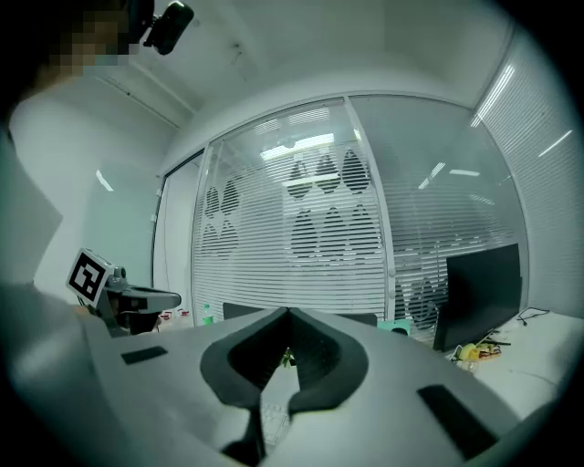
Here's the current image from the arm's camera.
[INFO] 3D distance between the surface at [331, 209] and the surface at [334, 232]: 4.6 inches
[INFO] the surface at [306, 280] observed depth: 25.8 inches
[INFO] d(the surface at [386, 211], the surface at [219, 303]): 42.4 inches
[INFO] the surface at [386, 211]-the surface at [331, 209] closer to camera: the surface at [386, 211]
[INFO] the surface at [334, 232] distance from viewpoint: 25.7 inches
